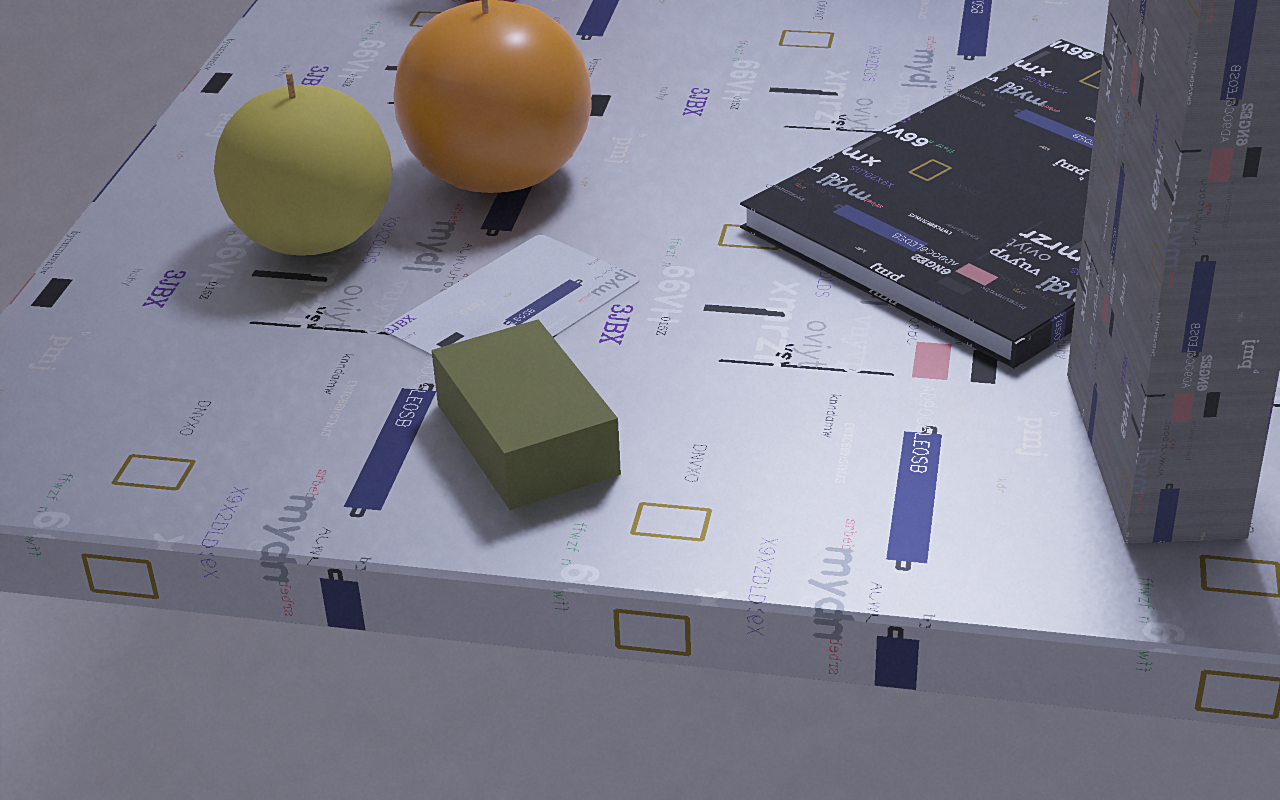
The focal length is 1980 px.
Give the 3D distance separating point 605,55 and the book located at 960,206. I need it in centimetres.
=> 21.7 cm
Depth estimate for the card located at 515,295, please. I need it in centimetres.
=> 75.0 cm
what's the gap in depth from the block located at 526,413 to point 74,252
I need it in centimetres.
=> 13.8 cm
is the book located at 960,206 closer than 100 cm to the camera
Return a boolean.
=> true
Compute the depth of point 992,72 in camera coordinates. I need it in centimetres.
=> 88.7 cm
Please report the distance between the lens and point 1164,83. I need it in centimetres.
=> 55.3 cm
